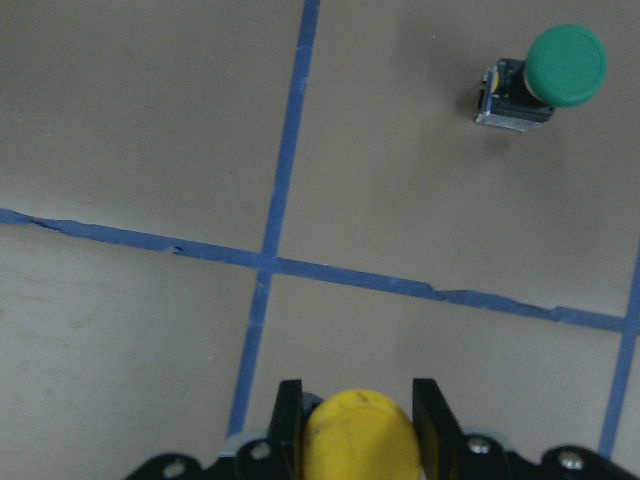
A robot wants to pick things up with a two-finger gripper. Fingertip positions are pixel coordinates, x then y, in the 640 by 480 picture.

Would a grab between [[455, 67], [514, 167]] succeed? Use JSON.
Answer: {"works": false, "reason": "slips"}

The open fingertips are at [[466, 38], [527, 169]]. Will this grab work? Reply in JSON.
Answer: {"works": false, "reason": "slips"}

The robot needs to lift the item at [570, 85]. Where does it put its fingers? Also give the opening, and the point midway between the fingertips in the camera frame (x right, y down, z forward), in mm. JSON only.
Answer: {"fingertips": [[509, 33], [568, 132]], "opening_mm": 60, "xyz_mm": [111, -80, 241]}

